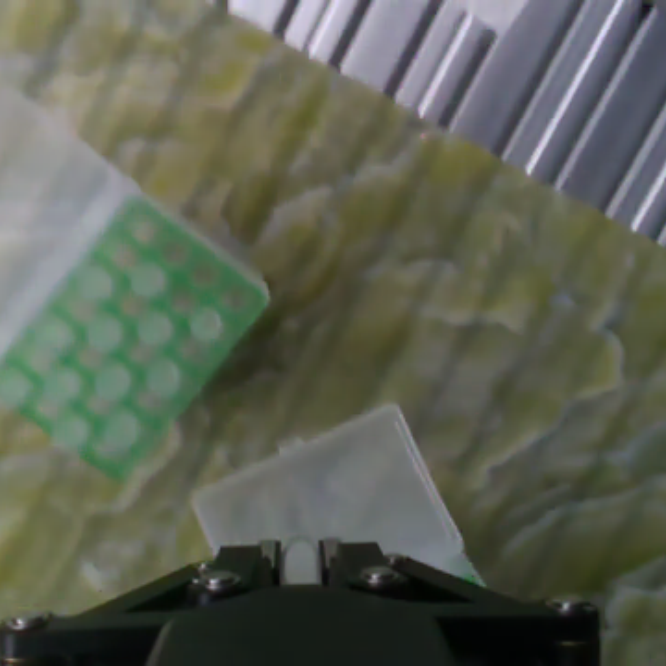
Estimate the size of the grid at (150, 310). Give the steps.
Real size ~ 12.2 cm
Edge pixels: (52, 437), (206, 240)
Size in the image = sqrt((206 - 52)**2 + (437 - 240)**2) = 250 px
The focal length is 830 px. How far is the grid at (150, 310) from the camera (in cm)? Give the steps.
Depth = focal length * real size / size in the image = 830 * 12.2 / 250 = 40.5 cm
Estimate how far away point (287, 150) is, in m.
0.535
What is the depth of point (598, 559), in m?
0.578
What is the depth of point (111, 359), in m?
0.406
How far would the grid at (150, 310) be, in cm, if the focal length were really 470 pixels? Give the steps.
Depth = focal length * real size / size in the image = 470 * 12.2 / 250 = 22.9 cm
